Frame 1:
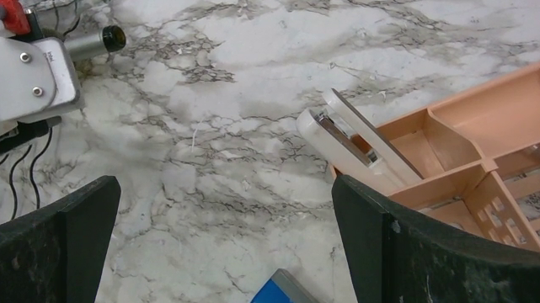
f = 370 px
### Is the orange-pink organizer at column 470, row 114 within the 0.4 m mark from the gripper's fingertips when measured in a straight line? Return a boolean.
true

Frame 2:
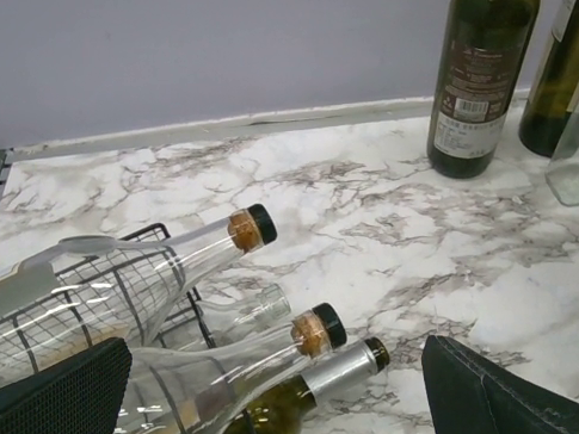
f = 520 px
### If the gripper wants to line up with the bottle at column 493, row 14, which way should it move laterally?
right

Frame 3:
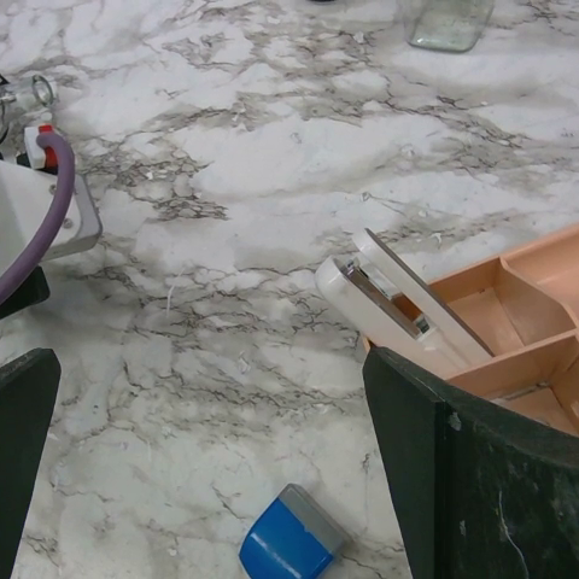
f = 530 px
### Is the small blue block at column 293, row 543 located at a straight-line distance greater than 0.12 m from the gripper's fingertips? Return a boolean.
true

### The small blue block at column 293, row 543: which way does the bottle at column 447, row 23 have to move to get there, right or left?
left

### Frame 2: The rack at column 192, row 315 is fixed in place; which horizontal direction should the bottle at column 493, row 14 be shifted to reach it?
left

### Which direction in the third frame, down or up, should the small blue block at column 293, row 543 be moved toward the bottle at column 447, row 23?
up

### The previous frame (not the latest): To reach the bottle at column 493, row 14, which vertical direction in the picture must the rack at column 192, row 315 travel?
up

